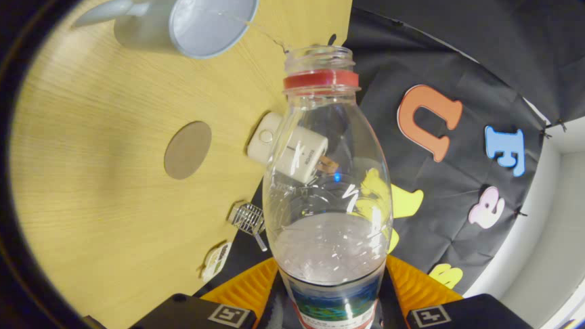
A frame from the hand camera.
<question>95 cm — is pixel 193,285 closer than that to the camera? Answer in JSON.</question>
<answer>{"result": true}</answer>
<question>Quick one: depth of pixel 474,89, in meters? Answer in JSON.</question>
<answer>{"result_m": 0.772}</answer>
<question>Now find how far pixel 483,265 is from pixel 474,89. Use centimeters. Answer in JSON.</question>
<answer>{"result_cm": 120.4}</answer>
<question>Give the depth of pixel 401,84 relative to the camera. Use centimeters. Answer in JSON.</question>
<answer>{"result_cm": 81.1}</answer>
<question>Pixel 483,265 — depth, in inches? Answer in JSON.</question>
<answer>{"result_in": 32.7}</answer>
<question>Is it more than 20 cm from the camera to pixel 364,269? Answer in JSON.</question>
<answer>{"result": false}</answer>
